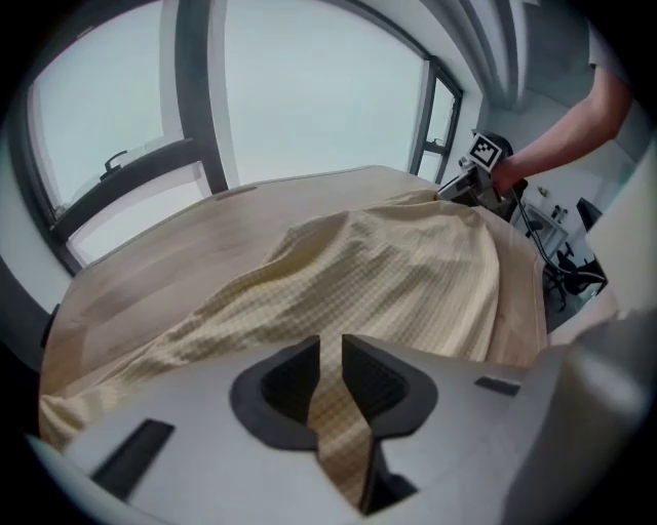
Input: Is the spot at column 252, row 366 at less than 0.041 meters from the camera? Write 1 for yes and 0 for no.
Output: 0
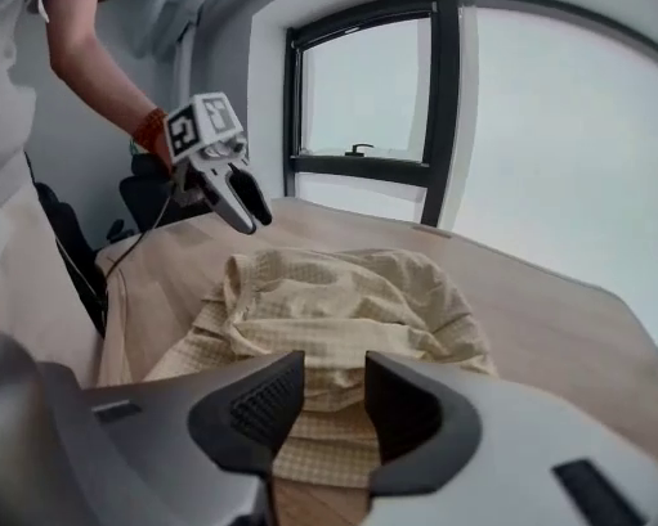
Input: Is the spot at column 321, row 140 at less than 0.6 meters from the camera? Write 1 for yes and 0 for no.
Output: 0
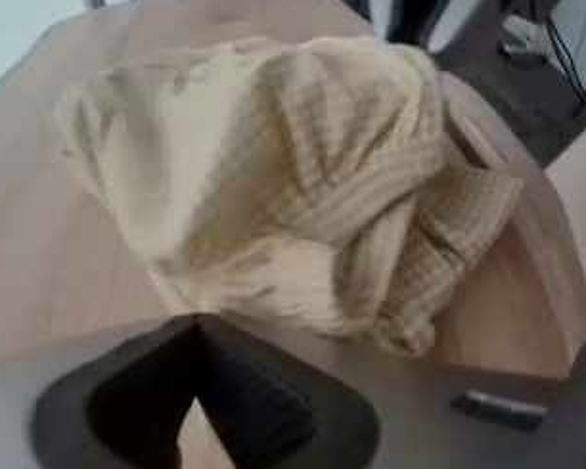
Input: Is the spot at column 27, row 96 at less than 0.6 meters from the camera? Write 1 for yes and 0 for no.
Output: 1
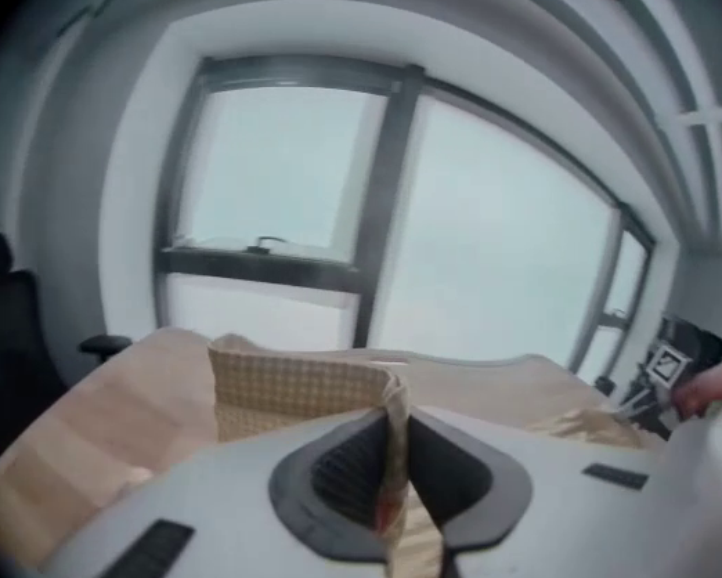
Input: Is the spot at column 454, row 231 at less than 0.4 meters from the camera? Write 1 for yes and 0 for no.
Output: 0
